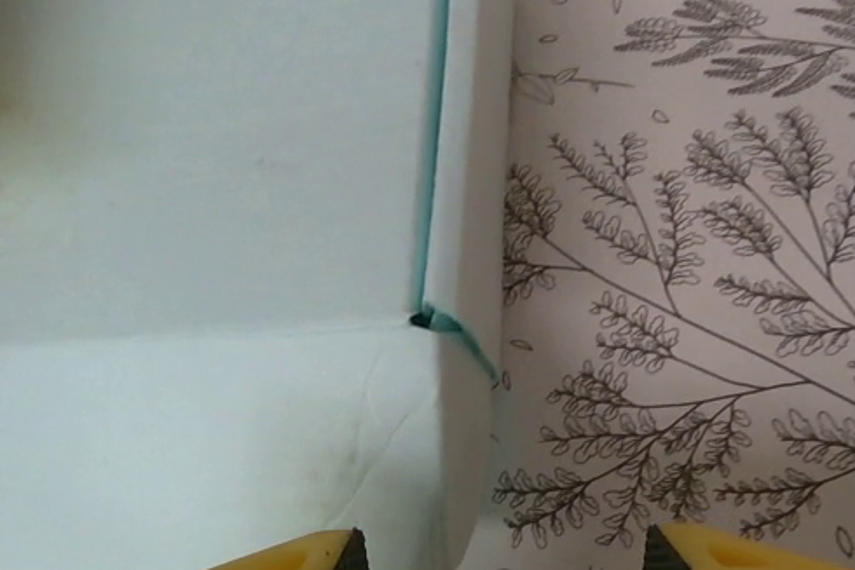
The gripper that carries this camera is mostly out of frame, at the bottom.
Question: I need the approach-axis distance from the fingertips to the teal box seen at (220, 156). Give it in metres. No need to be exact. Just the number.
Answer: 0.05

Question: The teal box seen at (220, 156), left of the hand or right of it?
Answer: left

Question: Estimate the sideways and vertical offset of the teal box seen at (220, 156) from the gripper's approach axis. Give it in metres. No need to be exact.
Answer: left: 0.05, up: 0.04

